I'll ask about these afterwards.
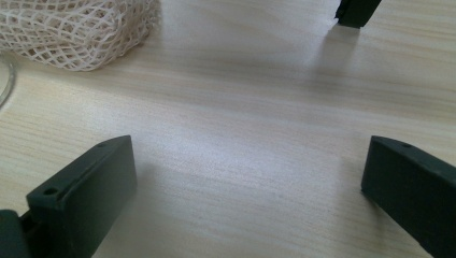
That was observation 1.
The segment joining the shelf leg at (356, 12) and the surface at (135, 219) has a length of 0.152 m.
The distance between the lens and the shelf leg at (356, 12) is 0.129 m.
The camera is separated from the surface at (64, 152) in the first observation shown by 0.103 m.
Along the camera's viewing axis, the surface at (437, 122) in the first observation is 0.111 m out.
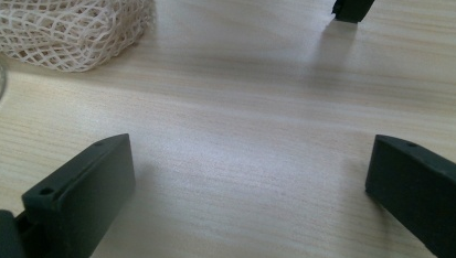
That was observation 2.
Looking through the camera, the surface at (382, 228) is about 0.091 m away.
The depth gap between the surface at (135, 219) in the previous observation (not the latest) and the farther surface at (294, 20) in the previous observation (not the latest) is 0.050 m.
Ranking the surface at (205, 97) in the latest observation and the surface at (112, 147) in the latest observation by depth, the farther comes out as the surface at (205, 97) in the latest observation.
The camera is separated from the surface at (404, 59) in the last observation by 0.128 m.
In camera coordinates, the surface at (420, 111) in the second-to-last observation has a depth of 0.113 m.
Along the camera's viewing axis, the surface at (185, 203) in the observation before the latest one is 0.094 m out.
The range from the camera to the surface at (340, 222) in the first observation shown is 0.091 m.
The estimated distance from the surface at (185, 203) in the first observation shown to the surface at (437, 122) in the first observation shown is 0.123 m.
